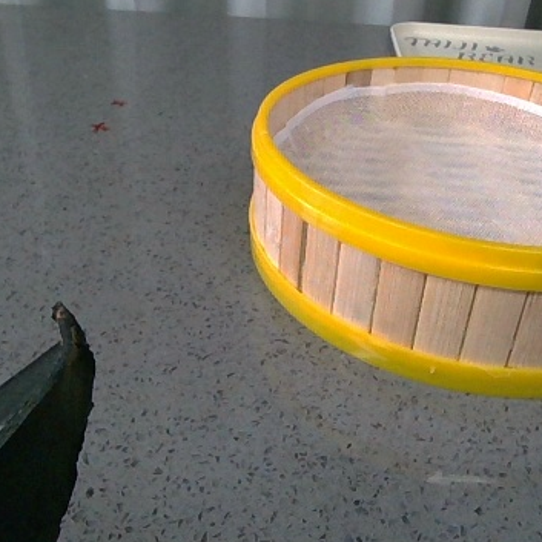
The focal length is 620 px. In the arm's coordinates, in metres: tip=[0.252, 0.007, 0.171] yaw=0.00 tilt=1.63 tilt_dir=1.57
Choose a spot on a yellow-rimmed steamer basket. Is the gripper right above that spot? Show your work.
Yellow-rimmed steamer basket: pixel (489, 254)
Where the gripper would land: below the picture
Error right in the picture ≈ 0.060 m
Error up in the picture ≈ 0.098 m
Picture right, in the arm's axes = (cos(yaw), sin(yaw)) = (cos(0.00), sin(0.00)) = (1.000, 0.000)
Picture up, in the arm's axes = (-sin(yaw), cos(yaw)) = (0.000, 1.000)
Move = error right · picture right + error up · picture up = 0.060 · (1.000, 0.000) + 0.098 · (0.000, 1.000) = (0.060, 0.098) m
Target = tip + move = (0.252, 0.007) + (0.060, 0.098) = (0.312, 0.105) m
Distance to move = √(0.060² + 0.098²) = 0.115 m
Lined up (within 0.02 m)? 0.115 ≥ 0.02, so no
